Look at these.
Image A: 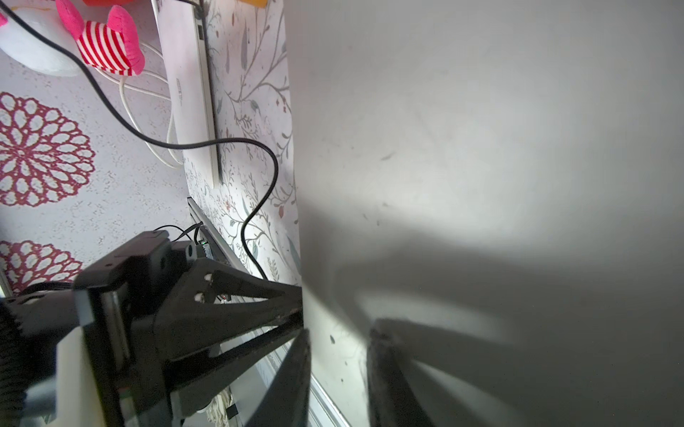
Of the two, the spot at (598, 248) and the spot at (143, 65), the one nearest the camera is the spot at (598, 248).
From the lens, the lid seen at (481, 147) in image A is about 0.051 meters away.
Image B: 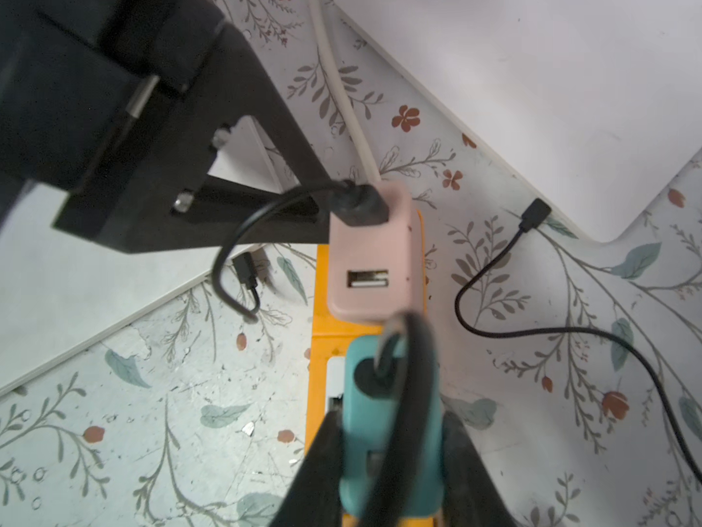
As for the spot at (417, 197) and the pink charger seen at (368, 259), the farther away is the spot at (417, 197).
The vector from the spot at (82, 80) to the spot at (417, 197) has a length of 0.140 meters.
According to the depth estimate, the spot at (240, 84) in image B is 0.095 meters from the camera.
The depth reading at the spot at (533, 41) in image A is 0.042 meters.
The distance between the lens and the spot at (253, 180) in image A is 0.221 meters.
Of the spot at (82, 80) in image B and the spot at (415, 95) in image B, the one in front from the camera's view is the spot at (82, 80) in image B.
